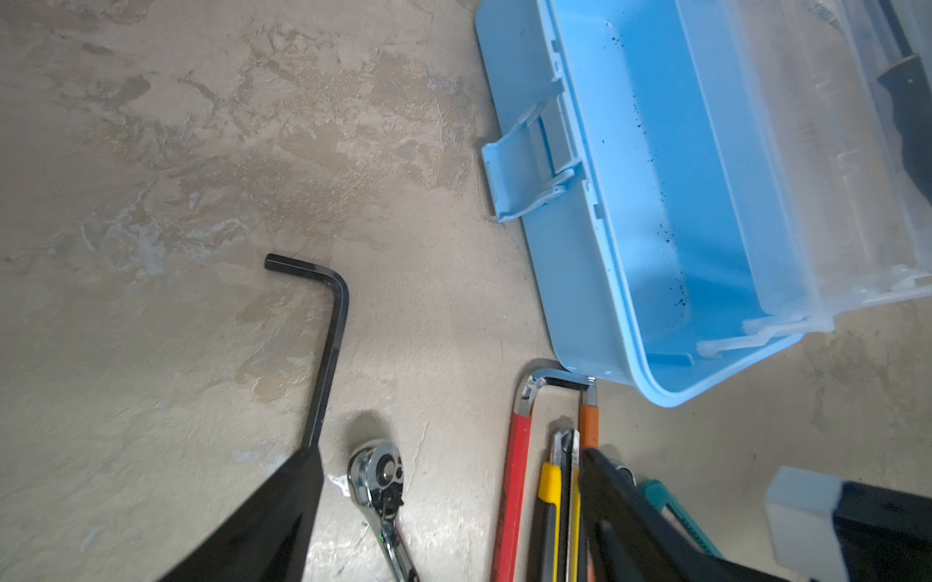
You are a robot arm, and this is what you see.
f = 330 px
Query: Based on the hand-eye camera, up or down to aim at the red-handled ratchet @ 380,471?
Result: down
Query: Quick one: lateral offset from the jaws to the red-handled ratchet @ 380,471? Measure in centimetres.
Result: left: 3.1
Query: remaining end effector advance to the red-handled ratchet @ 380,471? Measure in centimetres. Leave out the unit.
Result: 4.1
